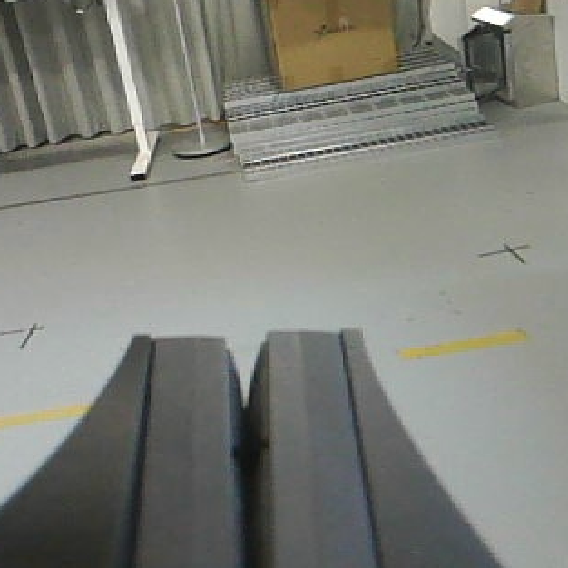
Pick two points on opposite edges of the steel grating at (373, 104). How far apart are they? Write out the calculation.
Physical span ≈ 94.4 cm
Endpoints: (232, 134), (464, 86)
Apparent span = √((464 − 232)² + (134 − 86)²) = 237 px
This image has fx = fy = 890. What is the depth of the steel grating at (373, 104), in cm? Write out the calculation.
Depth = focal length × physical span / apparent span = 890 × 94.4 / 237 = 354.5 cm
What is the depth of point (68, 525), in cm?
8.1
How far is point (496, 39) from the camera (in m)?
3.712
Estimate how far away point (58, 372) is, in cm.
215.9
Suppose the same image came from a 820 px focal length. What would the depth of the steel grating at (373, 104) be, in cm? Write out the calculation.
Depth = focal length × physical span / apparent span = 820 × 94.4 / 237 = 326.6 cm
